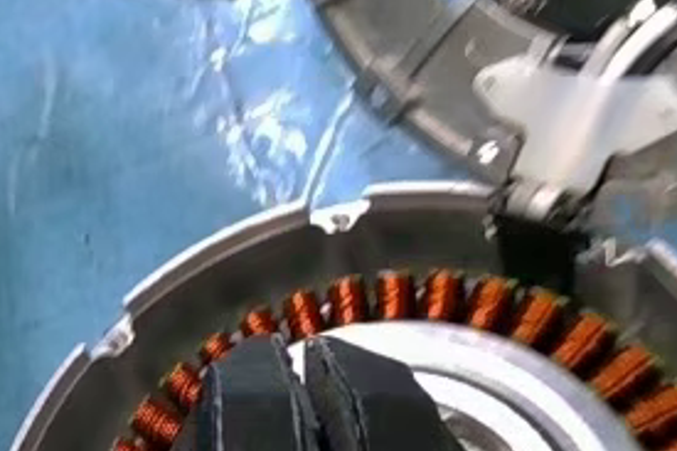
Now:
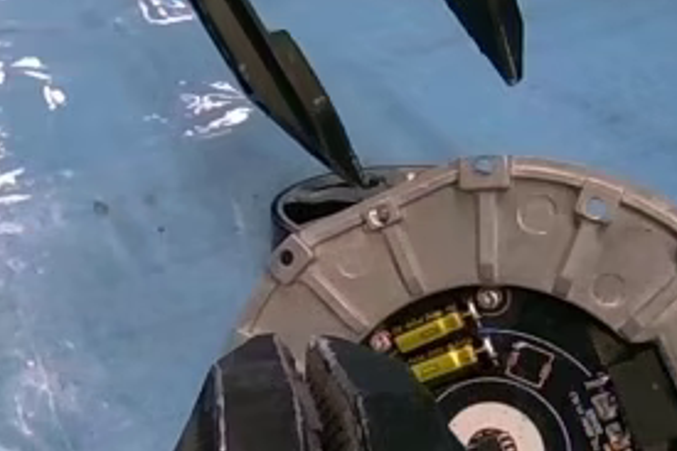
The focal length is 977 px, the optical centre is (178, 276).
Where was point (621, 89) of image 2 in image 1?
out of view
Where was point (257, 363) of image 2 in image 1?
on the gripper
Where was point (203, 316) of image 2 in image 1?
out of view
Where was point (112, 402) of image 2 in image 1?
out of view
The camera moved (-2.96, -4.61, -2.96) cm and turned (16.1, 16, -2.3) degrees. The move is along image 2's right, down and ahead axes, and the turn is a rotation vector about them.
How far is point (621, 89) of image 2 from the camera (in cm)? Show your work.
In image 1: out of view, so can't triangulate
Depth ≈ 38.0 cm
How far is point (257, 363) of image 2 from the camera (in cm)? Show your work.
In image 1: it moves with the camera, so can't triangulate
Depth ≈ 8.9 cm
